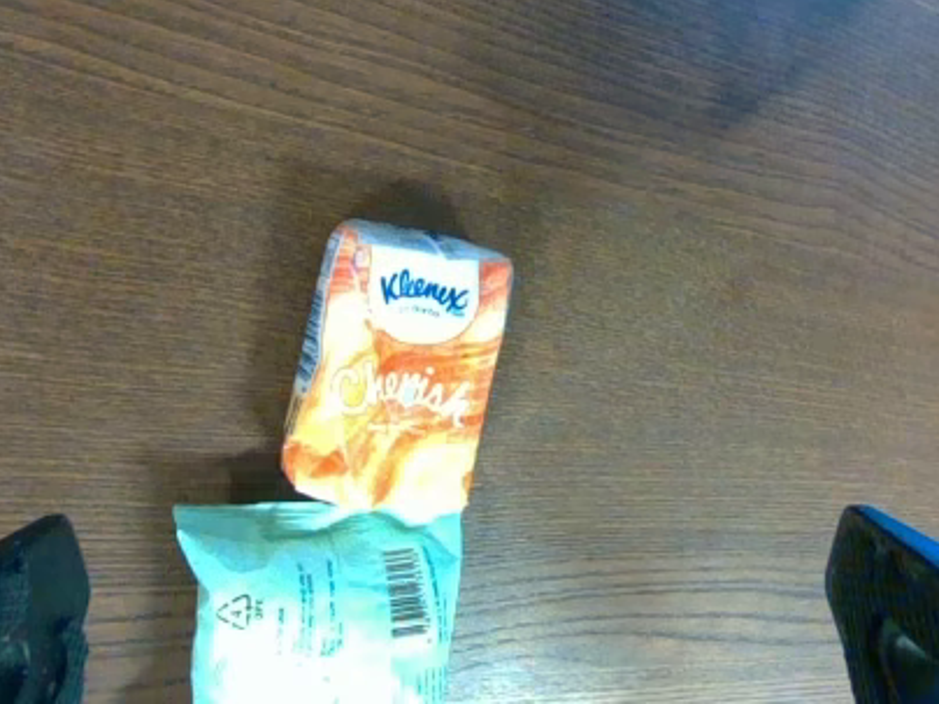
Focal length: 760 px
Question: Sweeping a ruler's edge bottom-to-top across the picture, which object does it meet first, the orange packet at pixel (405, 321) or the pale green wipes pack?
Answer: The pale green wipes pack

Question: Which side border of the image, left or right, has less space between it and the pale green wipes pack?
Answer: Left

Question: If the photo were rotated 90 degrees clockwise, which would be further right: the orange packet at pixel (405, 321) or the pale green wipes pack?
Answer: The orange packet

